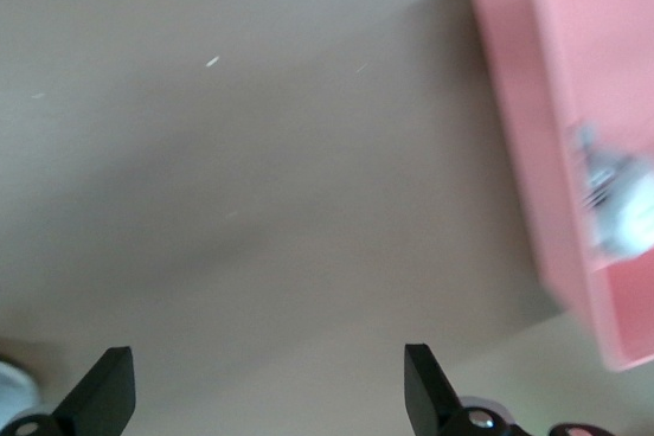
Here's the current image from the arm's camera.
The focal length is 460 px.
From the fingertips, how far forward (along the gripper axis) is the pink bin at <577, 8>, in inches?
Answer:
8.2 in.
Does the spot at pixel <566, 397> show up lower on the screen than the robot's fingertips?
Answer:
Yes.
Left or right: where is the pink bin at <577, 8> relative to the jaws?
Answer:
Right.
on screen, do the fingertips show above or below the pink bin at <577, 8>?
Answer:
Below.
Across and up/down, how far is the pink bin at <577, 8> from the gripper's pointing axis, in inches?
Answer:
Right 9.0 in, then up 6.8 in.
